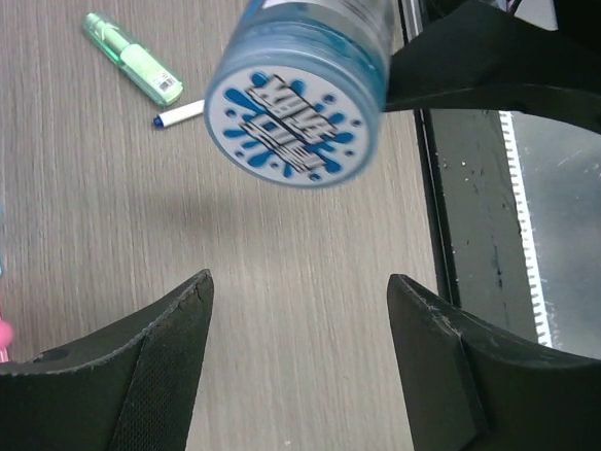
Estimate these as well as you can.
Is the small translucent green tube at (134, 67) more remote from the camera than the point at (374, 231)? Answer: no
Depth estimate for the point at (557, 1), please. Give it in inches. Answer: Roughly 5.5 in.
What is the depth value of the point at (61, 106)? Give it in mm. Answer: Roughly 298 mm.
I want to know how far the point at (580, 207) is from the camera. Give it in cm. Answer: The depth is 51.2 cm.
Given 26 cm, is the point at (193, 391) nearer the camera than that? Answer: yes
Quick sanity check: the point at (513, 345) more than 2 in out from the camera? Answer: yes
